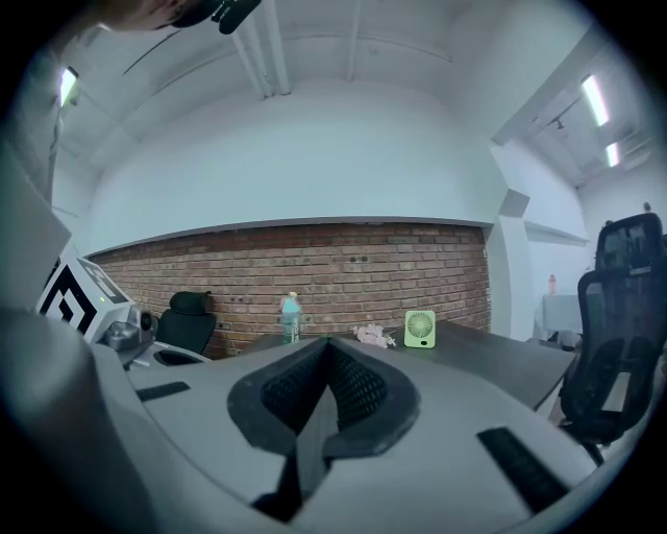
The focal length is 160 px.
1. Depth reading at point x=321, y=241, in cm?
97.7
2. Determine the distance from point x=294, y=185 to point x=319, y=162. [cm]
22.8
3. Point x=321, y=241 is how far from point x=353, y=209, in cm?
28.0
